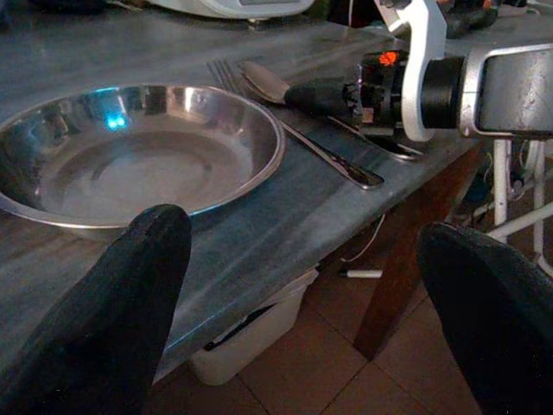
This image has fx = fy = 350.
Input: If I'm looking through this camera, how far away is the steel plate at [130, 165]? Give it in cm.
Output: 22.5 cm
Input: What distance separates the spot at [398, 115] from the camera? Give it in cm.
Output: 25.6 cm
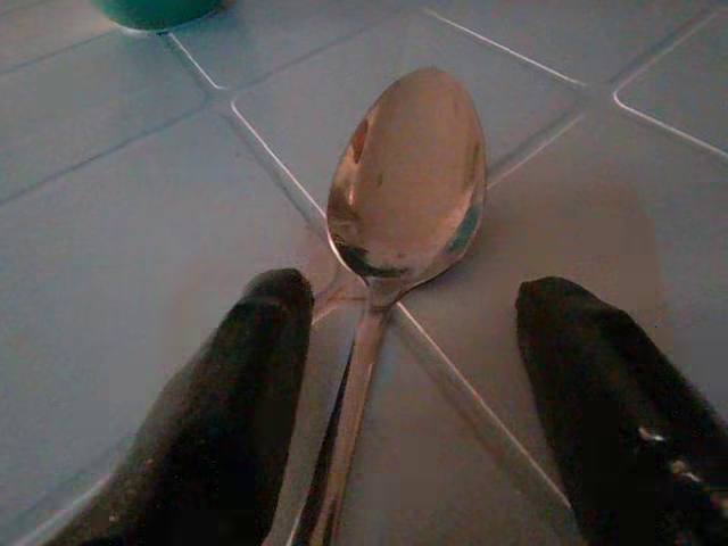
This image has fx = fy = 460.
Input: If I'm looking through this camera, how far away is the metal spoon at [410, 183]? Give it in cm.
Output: 11.9 cm
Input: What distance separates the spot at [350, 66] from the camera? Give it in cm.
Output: 17.5 cm
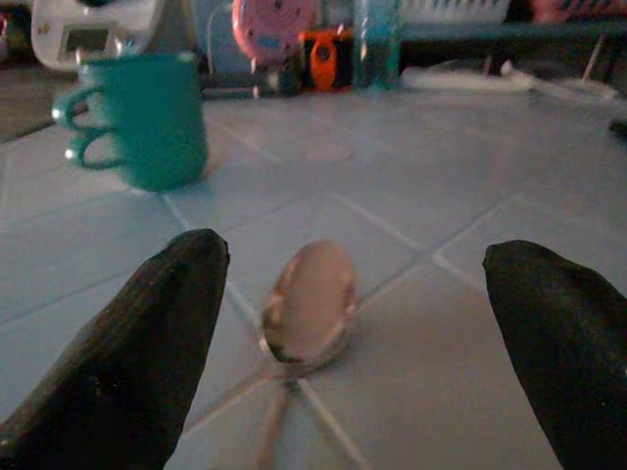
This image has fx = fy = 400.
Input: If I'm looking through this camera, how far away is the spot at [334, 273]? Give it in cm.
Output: 18.6 cm
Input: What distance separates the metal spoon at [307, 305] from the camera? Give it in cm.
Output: 16.8 cm
